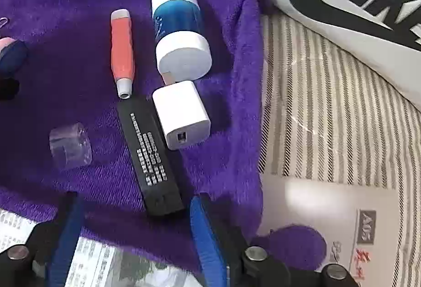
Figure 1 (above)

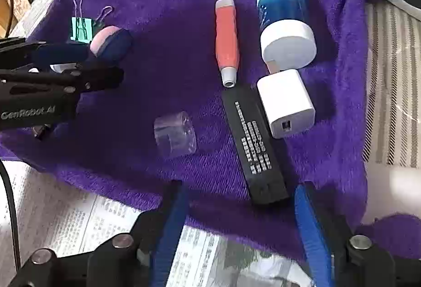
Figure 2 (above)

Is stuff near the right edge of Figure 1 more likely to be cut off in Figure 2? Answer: Yes.
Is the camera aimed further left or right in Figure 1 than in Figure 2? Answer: Right.
